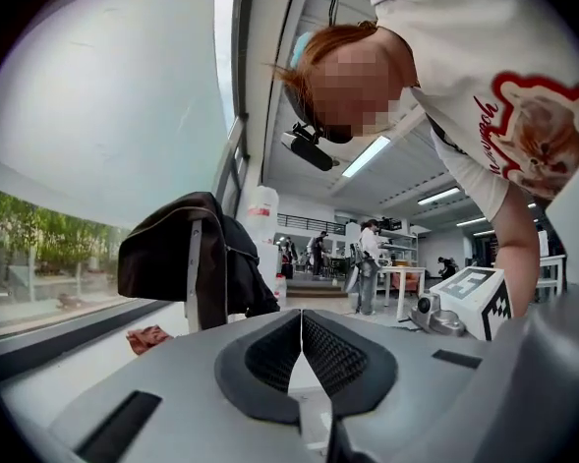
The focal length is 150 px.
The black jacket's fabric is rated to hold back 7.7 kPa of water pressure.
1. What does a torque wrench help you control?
A torque wrench helps you control how tightly a bolt or nut is turned.
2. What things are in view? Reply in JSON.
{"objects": ["gripper jaws", "person in a white T-shirt", "dark jacket", "window", "plants", "ceiling lights", "tables", "people in the background", "crumpled brown item"]}
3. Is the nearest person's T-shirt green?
No, the T-shirt is white.
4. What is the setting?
A large indoor workspace
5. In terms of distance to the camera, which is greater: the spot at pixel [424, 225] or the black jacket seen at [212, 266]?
spot at pixel [424, 225]
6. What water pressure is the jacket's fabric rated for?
The jacket's fabric is rated for 7.7 kPa.
